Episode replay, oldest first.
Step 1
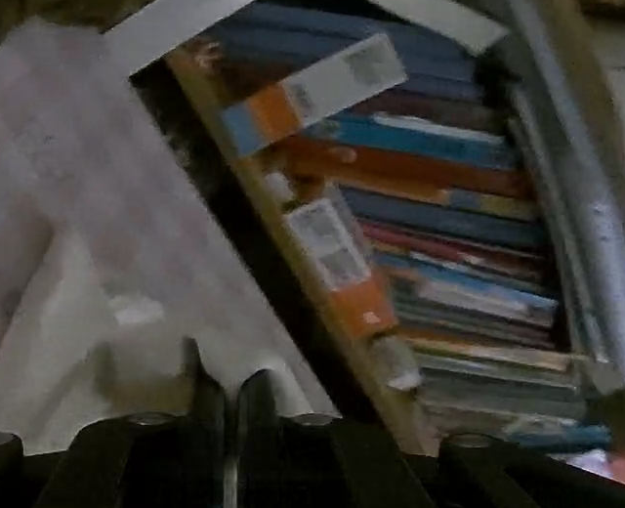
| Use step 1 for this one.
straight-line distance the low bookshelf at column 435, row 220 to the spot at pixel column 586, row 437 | 13.4 inches |
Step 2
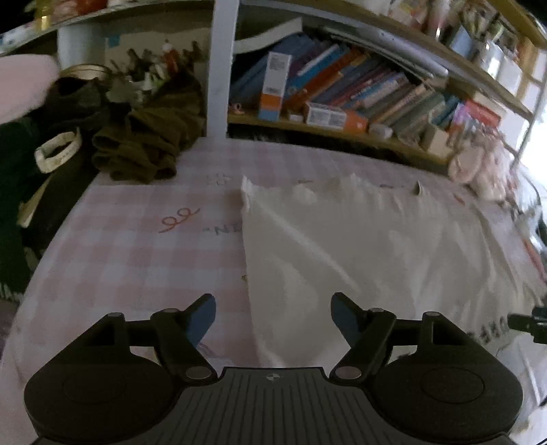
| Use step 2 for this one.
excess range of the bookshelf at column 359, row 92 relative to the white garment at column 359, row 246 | 7.7 inches |
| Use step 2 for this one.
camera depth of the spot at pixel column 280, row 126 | 18.9 inches |
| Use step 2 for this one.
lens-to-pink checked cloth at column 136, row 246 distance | 9.6 inches |
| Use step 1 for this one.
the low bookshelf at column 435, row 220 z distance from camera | 25.4 inches |
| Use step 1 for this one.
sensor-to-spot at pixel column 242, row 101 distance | 20.8 inches |
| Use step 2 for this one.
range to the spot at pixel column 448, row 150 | 22.0 inches |
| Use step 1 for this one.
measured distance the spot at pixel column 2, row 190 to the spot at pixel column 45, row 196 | 1.4 inches |
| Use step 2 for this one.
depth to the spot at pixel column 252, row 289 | 9.1 inches |
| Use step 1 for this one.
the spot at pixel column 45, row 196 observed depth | 14.3 inches |
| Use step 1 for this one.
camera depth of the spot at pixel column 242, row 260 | 23.8 inches |
